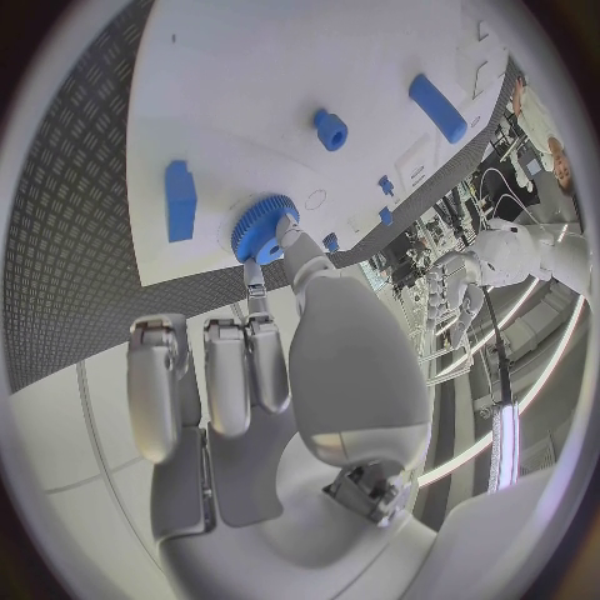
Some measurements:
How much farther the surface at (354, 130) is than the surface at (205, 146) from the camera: 3.0 cm.
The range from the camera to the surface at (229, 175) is 8.3 cm.
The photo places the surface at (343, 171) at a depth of 13.0 cm.
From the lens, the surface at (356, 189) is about 16.7 cm away.
